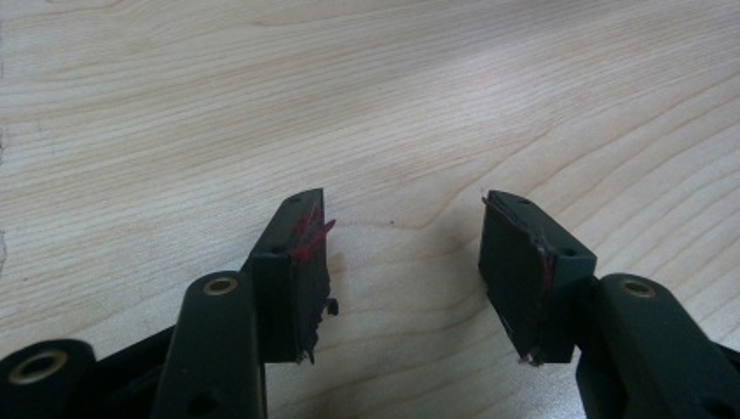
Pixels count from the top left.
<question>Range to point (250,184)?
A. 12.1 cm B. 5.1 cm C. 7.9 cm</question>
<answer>A. 12.1 cm</answer>
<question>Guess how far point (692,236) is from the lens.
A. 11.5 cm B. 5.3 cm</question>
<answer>A. 11.5 cm</answer>
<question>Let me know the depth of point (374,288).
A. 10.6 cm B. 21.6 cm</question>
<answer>A. 10.6 cm</answer>
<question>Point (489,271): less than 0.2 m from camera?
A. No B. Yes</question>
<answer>B. Yes</answer>
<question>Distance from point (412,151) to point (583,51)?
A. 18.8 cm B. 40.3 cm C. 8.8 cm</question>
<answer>C. 8.8 cm</answer>
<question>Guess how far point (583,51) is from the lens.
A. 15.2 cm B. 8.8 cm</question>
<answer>A. 15.2 cm</answer>
